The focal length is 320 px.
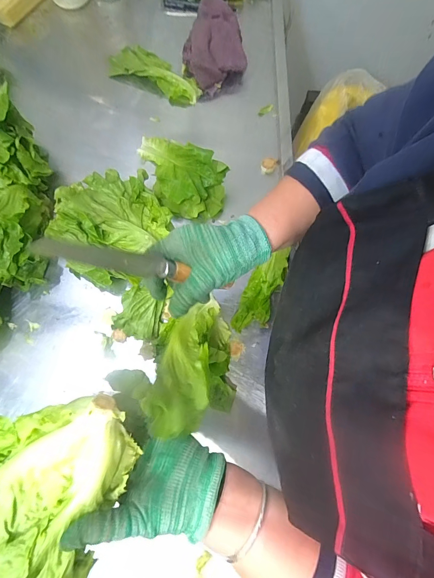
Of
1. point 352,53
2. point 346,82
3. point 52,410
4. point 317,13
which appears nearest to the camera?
point 52,410

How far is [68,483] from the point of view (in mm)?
236

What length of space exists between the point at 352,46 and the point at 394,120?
96.2cm

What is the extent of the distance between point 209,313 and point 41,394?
0.823 feet

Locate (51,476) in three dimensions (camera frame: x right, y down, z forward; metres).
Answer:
(-0.121, 0.137, 0.235)

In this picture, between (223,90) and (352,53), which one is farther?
(352,53)

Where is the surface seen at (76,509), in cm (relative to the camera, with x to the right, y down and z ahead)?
(-10.0, 15.7, 22.9)

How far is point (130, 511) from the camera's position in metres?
0.25

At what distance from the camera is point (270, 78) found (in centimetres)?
59.7

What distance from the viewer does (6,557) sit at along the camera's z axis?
0.23 m

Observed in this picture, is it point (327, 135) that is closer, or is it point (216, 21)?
point (327, 135)

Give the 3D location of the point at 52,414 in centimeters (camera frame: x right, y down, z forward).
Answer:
(-12.9, 9.8, 25.2)

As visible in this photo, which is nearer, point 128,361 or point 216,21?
point 128,361

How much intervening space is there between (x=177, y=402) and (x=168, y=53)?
0.70 m

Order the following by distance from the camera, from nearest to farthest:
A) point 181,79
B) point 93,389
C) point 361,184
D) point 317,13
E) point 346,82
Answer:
point 361,184
point 93,389
point 181,79
point 346,82
point 317,13

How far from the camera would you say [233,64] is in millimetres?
571

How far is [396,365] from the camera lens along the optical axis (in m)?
0.20

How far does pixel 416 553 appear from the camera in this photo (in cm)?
16.4

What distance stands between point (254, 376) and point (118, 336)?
201mm

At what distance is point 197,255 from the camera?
0.973 ft

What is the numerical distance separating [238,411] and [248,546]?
183 millimetres

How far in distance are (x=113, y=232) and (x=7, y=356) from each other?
0.23 meters

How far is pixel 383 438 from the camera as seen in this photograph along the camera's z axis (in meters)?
0.19
